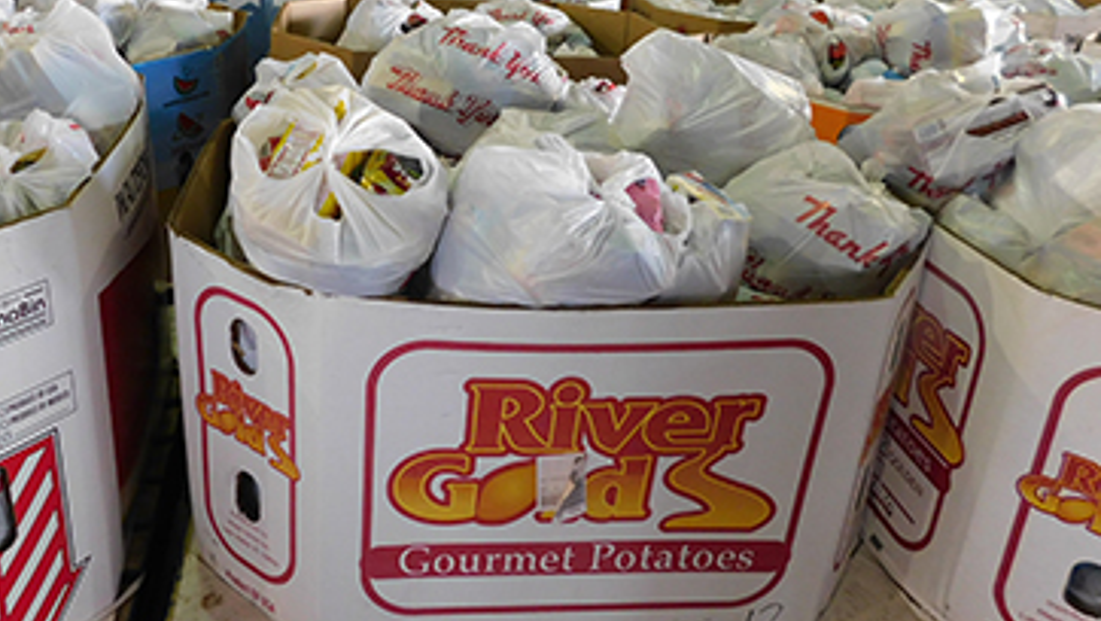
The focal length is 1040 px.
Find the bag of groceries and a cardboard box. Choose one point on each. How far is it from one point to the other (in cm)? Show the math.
Bag of groceries: at (336, 193), depth ≈ 147.7 cm
Cardboard box: at (488, 461), depth ≈ 162.4 cm
Difference in the image plane ≈ 48.0 cm
Depth difference = 162.4 - 147.7 = 14.7 cm
Distance = √(difference in the image plane² + depth difference²) = √(48.0² + 14.7²) = 50.2 cm
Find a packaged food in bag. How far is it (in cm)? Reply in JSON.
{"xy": [558, 226], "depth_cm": 149.6}
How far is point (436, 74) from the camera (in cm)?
237.4
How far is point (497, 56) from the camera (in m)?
2.37
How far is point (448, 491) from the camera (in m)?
1.65
